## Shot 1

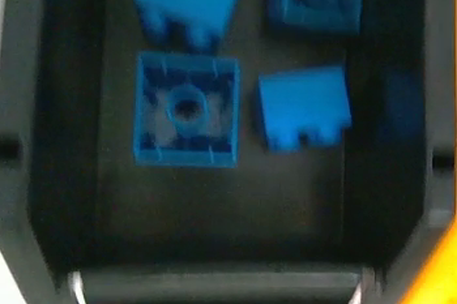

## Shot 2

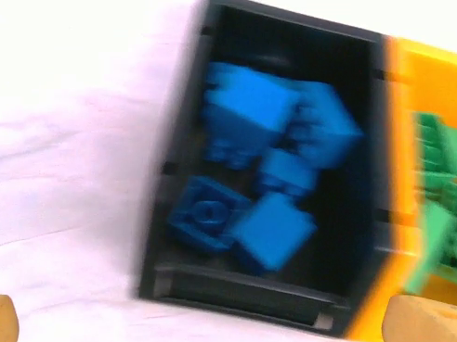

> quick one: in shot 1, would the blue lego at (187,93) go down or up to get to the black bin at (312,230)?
Down
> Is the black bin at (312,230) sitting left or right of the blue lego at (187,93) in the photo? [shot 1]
Right
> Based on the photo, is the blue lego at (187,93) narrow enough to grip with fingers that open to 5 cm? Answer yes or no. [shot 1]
Yes
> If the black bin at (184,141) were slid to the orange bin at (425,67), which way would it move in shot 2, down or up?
Up
